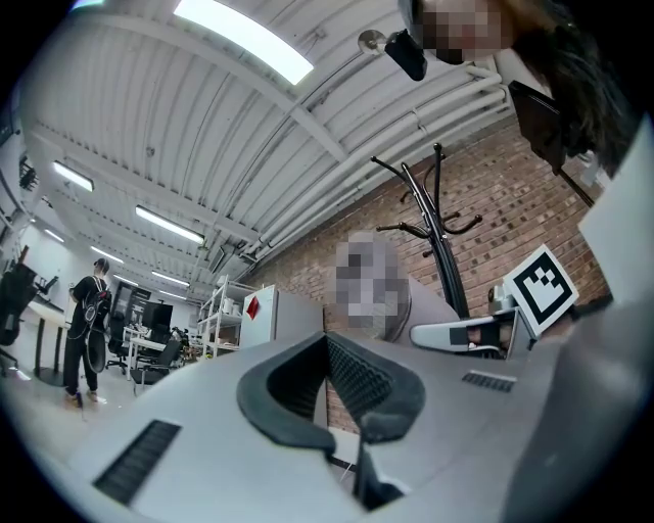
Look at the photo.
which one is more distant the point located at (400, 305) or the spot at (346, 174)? The spot at (346, 174)
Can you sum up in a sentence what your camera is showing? It's a fisheye view of a large indoor workspace with a ribbed white ceiling, a brick wall, some furniture and a few people.
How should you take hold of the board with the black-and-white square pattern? By its edges, without covering the pattern.
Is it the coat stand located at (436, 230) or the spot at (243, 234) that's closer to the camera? The coat stand located at (436, 230)
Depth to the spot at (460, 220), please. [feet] ~3.0 ft
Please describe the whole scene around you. Pale grey surfaces and a dark, textured gripper-like part fill the foreground, with a black rack with several hooked arms and a brick wall behind them. On the left, a person in dark clothes stands in an office-like area with desks, chairs and white shelving. Long bright lights and white pipes run along the ceiling, and part of another person with a blurred face shows at the top right.
